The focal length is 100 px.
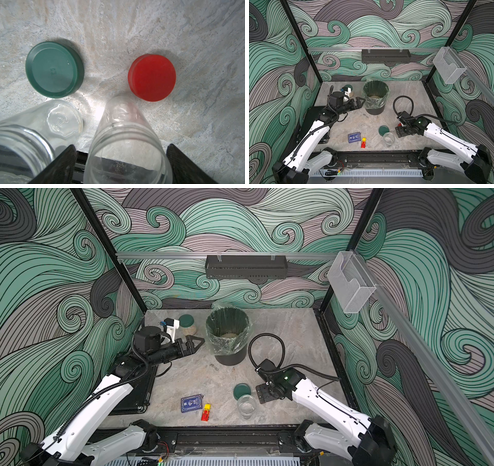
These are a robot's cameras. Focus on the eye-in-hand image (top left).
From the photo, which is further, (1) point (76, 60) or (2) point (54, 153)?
(1) point (76, 60)

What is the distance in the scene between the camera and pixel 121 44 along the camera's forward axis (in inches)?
6.60

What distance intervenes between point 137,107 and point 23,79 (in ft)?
0.67

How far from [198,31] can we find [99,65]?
16.8cm

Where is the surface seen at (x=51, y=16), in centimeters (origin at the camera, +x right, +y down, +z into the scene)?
(-11.0, -10.9, 15.5)

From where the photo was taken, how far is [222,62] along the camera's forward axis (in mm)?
182

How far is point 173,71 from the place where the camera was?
152mm

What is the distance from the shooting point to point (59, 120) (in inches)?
7.17

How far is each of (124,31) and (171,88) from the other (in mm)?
111

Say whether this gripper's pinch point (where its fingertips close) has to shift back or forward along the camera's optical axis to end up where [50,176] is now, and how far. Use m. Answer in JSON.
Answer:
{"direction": "back", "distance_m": 0.026}

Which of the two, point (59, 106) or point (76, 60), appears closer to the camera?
point (76, 60)

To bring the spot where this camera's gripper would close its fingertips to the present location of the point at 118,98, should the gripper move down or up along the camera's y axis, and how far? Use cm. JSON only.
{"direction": "up", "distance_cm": 3.9}

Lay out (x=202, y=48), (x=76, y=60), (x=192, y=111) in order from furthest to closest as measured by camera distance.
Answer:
(x=192, y=111) > (x=202, y=48) > (x=76, y=60)

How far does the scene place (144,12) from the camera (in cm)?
16.0

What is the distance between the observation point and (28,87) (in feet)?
0.57

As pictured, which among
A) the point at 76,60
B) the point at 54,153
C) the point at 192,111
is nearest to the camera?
the point at 54,153

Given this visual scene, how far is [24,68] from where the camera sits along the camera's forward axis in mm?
168

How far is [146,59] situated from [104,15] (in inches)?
3.65

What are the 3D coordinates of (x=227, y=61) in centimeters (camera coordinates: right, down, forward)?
(18.0, -4.9, 18.2)

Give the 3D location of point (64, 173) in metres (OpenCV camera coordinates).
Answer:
(-0.048, 0.063, 0.084)

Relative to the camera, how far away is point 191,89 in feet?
0.62

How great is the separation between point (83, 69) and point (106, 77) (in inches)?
1.58

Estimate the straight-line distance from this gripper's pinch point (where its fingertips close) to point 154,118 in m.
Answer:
0.12

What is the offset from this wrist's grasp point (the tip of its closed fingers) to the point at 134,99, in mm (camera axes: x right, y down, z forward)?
(25, -38, 91)

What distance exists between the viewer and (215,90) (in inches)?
7.52

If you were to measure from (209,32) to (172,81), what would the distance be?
10.2 cm

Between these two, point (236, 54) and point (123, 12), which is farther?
point (236, 54)
